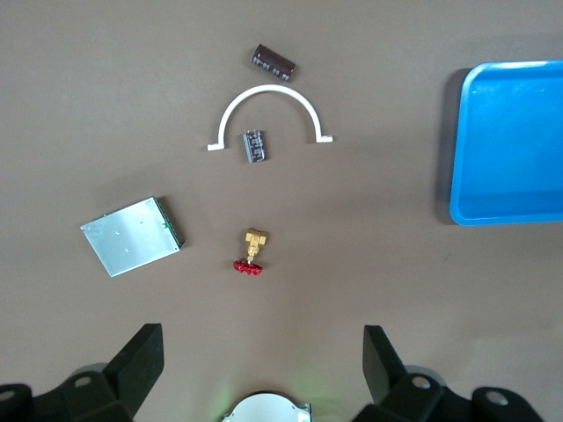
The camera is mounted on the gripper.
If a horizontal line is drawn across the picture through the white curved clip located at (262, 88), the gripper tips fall below it.
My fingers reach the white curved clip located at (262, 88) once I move 0.023 meters to the left, 0.222 meters up and 0.371 meters forward.
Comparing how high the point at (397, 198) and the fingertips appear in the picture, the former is higher.
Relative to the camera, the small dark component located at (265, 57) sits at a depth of 0.496 meters.
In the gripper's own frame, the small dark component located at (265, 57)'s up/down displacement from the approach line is 0.262 meters up.
